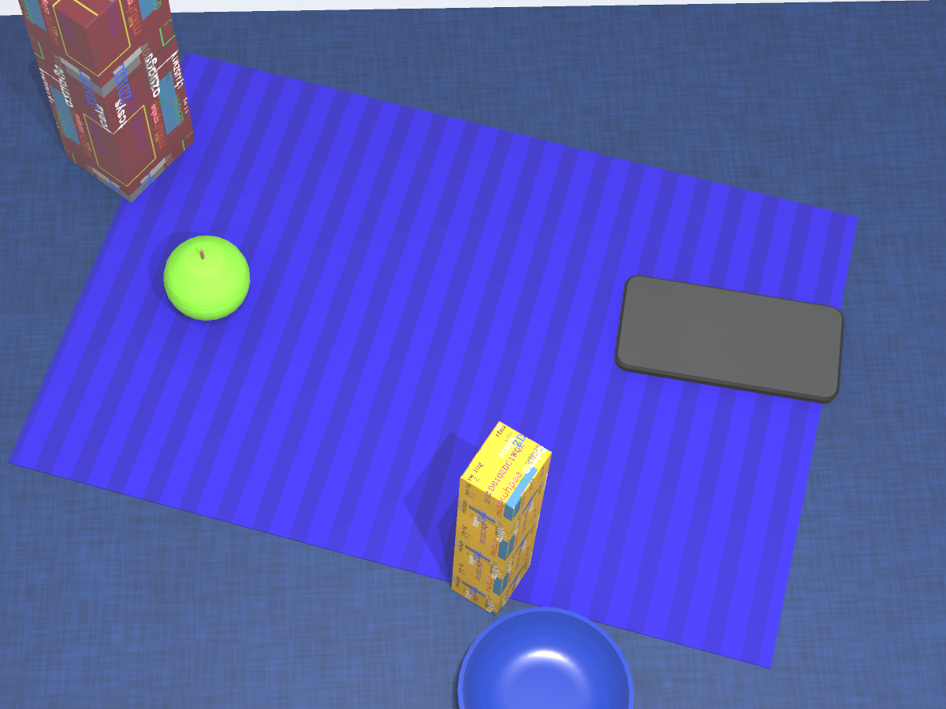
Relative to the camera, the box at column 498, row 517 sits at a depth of 98.5 cm.
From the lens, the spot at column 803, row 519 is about 117.3 cm away.
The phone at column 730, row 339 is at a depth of 122.5 cm.
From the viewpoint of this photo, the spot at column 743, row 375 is 121.2 cm away.
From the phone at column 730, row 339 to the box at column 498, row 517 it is 31.2 cm.
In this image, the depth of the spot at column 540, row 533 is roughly 116.0 cm.
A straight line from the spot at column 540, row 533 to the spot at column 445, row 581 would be 7.3 cm long.
